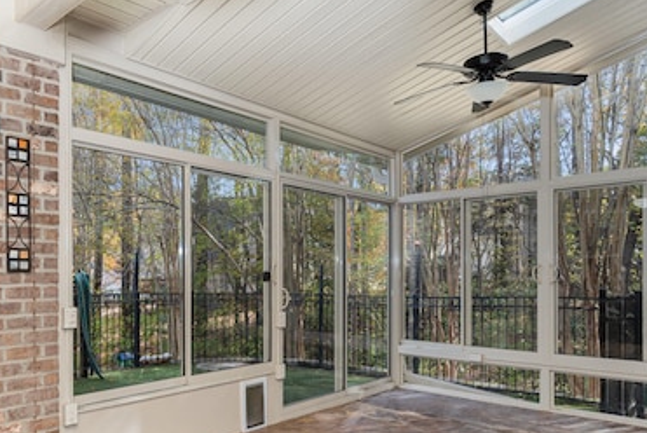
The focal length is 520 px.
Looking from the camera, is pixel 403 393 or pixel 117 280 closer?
pixel 117 280

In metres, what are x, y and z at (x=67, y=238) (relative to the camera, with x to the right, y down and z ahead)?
(-1.55, 0.13, 2.94)

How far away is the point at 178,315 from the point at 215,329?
0.37 m

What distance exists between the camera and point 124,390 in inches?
125

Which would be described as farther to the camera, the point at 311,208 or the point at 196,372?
the point at 311,208

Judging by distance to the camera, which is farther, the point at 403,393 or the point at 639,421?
the point at 403,393

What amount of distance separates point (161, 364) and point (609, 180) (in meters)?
4.14

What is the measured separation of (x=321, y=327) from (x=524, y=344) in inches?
78.4

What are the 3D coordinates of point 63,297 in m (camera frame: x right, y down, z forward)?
(-1.54, 0.48, 2.86)

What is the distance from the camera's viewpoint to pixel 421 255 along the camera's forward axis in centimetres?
587

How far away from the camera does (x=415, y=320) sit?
19.2ft

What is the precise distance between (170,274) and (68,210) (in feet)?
2.89

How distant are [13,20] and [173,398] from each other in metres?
2.54

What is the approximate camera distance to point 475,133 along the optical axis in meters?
5.70

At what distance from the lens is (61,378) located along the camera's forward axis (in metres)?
2.80

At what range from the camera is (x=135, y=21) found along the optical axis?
125 inches

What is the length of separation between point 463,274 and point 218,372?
2934 mm

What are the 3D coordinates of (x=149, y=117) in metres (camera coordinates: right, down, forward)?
(-1.22, -0.68, 3.55)

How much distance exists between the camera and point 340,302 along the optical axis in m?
5.17

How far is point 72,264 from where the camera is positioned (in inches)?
117

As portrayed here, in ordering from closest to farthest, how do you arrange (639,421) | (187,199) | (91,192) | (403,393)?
(91,192), (187,199), (639,421), (403,393)

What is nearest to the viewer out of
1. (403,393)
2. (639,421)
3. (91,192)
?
(91,192)

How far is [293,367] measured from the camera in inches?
178
